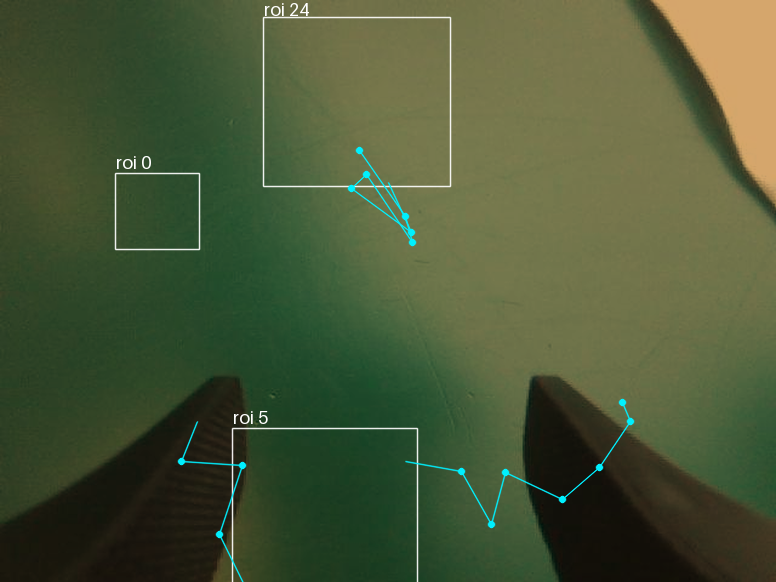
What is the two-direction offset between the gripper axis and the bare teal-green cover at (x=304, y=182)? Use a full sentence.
To center the bare teal-green cover at (x=304, y=182) on the tool axis, the gripper moves 37 millimetres left and 6 millimetres up.
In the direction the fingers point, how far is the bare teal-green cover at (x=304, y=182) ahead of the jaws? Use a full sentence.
The along-axis distance from the fingertips to the bare teal-green cover at (x=304, y=182) works out to 180 millimetres.
